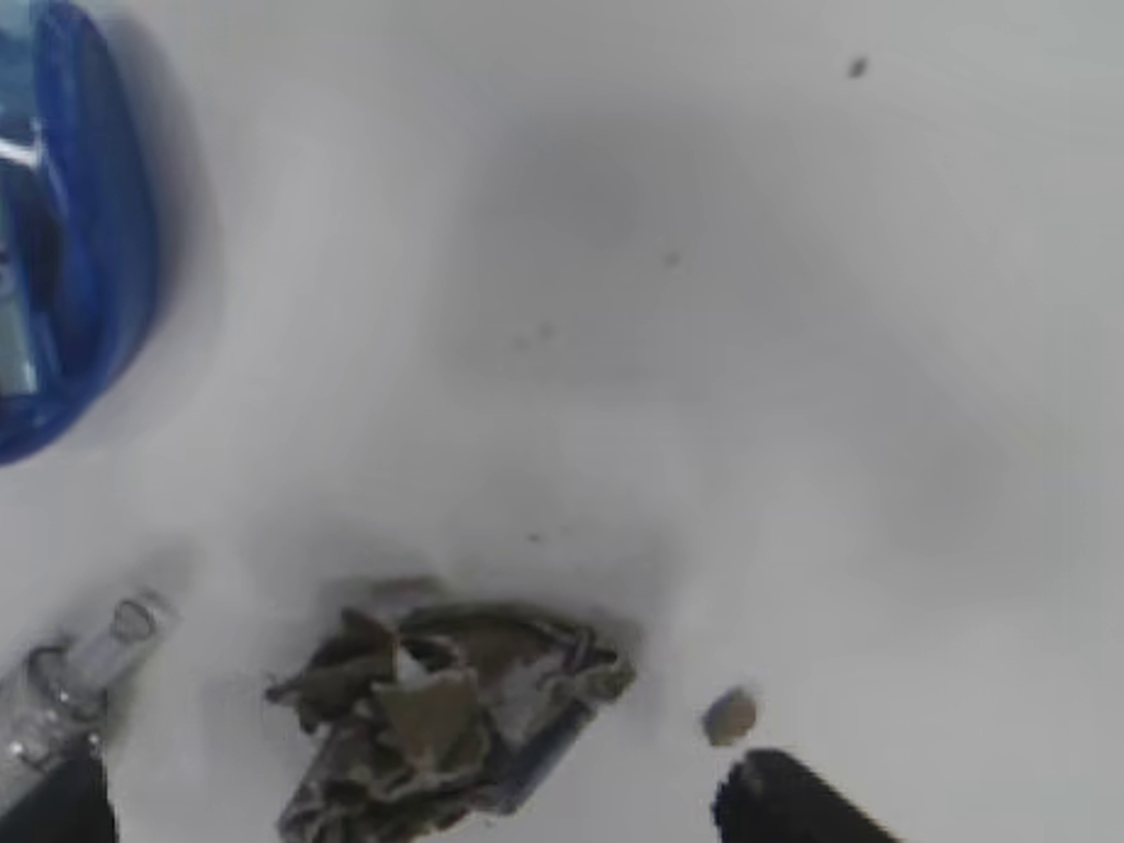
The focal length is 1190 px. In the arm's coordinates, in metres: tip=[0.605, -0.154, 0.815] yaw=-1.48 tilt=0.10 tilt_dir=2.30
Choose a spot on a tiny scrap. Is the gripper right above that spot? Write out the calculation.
Tiny scrap: pixel (444, 707)
Going straight down, the gripper lands at: (412, 790)
Gap right in the picture: about 0.003 m
Gap up in the picture: about 0.008 m
Picture right, in the arm's axes = (cos(yaw), sin(yaw)) = (cos(-1.48), sin(-1.48)) = (0.091, -0.996)
Picture up, in the arm's axes = (-sin(yaw), cos(yaw)) = (0.996, 0.091)
Move = gap right * picture right + gap up * picture up = 0.003 * (0.091, -0.996) + 0.008 * (0.996, 0.091) = (0.008, -0.002) m
New position = tip + move = (0.605, -0.154) + (0.008, -0.002) = (0.613, -0.156) m
Length of the move = sqrt(0.008^2 + (-0.002)^2) = 0.008 m
Lined up (within 0.02 m)? 0.008 < 0.02, so yes
